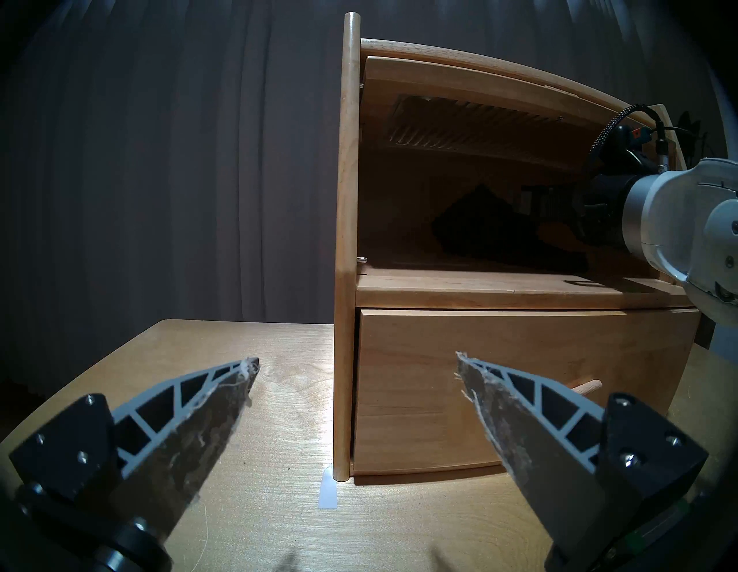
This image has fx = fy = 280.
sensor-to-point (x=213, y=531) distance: 17 centimeters.
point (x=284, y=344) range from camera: 47 centimeters.
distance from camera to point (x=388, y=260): 31 centimeters.
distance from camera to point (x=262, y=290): 100 centimeters.
